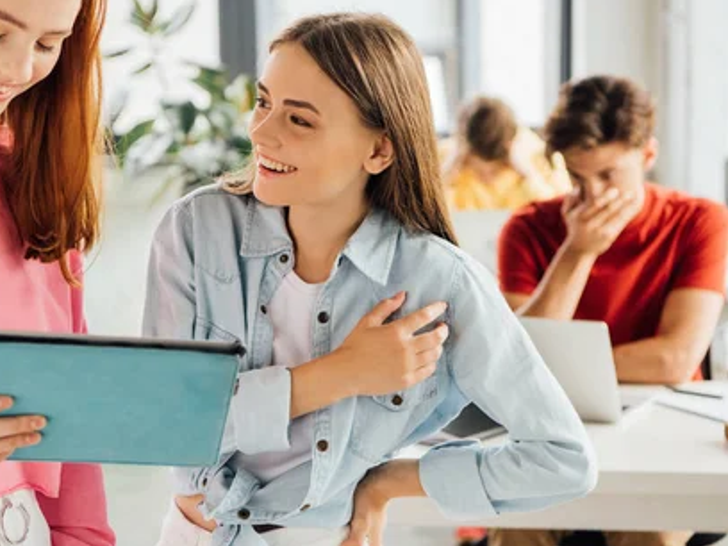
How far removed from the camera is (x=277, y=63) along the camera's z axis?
4.48 ft

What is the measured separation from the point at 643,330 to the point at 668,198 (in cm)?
32

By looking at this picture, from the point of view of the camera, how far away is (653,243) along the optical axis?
2691mm

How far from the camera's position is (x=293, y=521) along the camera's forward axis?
1.36 metres

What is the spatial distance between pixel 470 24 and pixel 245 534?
5.39 meters

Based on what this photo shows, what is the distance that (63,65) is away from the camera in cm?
130

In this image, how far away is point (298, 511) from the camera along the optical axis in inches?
52.9

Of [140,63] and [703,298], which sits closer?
[703,298]

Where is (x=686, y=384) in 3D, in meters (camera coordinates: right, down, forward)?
(0.66, 0.23, 2.47)

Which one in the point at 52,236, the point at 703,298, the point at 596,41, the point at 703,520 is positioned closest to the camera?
the point at 52,236

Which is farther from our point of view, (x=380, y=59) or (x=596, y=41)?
(x=596, y=41)

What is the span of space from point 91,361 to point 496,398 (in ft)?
1.74

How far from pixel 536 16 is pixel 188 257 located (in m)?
5.02

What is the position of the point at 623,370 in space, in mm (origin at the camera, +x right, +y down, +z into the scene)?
(539, 202, 2480)

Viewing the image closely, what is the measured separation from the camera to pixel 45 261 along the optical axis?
1289 mm

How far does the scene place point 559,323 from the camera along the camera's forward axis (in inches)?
81.5

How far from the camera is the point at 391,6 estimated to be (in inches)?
251

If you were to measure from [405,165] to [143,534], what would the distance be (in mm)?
2653

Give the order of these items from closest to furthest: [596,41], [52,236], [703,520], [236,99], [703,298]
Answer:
[52,236] → [703,520] → [703,298] → [236,99] → [596,41]

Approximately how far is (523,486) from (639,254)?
143cm

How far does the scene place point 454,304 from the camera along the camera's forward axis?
1358mm

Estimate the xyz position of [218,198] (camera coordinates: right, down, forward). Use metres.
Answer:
(-0.18, -0.09, 1.43)

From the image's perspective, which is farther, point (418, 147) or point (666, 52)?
point (666, 52)
